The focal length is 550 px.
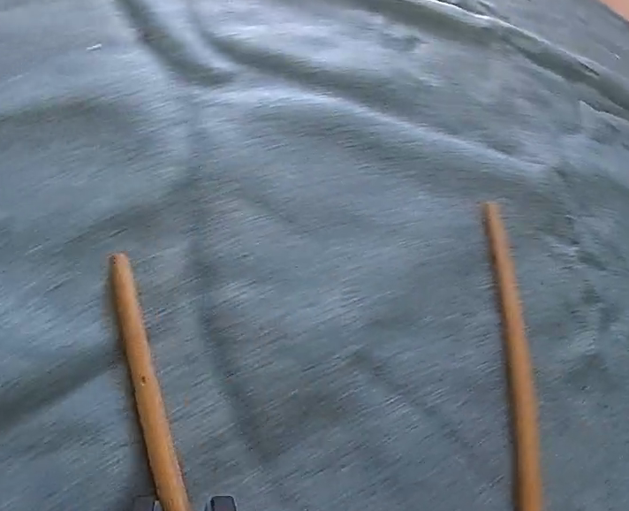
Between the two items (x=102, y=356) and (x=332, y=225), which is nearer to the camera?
(x=102, y=356)

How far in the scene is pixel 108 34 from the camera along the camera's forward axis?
19.1 cm

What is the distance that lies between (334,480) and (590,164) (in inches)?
8.78

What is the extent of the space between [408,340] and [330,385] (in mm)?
31

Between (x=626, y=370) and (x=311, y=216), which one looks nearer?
(x=311, y=216)

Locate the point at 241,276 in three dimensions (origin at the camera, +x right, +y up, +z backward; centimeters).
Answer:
(-2.1, -0.6, -15.3)

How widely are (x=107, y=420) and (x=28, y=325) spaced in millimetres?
33

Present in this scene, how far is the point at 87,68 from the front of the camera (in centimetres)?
17.8

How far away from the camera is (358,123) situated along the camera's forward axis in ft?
0.674

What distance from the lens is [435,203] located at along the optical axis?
197 millimetres

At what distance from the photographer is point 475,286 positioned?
0.185m

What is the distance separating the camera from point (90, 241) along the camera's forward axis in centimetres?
14.3

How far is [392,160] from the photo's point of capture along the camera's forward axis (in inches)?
7.93

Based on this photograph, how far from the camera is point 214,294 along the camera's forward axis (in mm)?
148

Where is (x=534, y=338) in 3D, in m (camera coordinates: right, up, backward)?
(0.081, -0.025, -0.185)

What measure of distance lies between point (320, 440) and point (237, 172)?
87 mm

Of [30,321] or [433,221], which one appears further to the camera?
[433,221]
